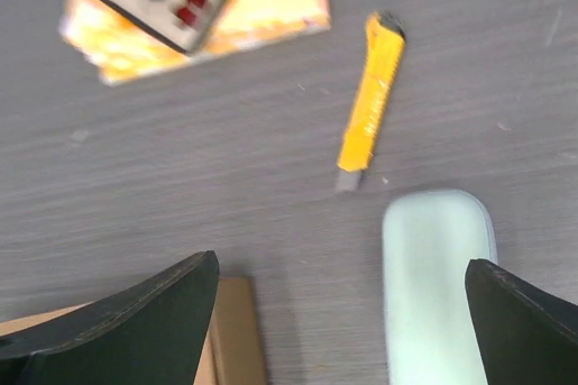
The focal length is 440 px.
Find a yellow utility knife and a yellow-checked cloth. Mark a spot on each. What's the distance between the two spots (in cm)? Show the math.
Yellow utility knife: at (384, 31), depth: about 34.5 cm
Yellow-checked cloth: at (280, 1), depth: about 35.9 cm
Difference in the image plane: about 9.0 cm
Depth difference = 35.9 - 34.5 = 1.4 cm
Distance = sqrt(difference in the image plane^2 + depth difference^2) = sqrt(9.0^2 + 1.4^2) = 9.1 cm
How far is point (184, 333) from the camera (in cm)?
12.2
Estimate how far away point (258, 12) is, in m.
0.36
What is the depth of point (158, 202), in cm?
39.5
